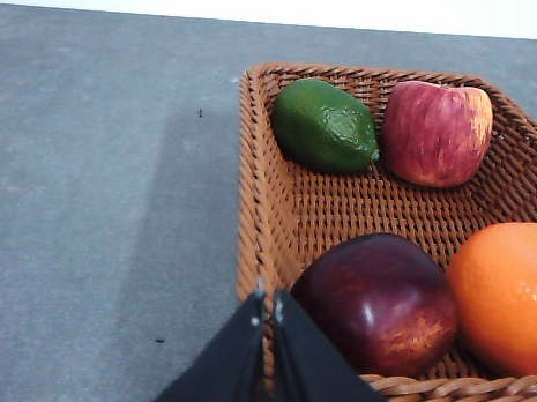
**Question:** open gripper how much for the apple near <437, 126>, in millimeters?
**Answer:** 68 mm

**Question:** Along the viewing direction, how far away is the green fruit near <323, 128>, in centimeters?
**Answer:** 34.9 cm

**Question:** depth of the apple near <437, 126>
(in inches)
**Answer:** 13.0 in

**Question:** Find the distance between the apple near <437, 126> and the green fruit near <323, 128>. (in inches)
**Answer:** 2.8 in

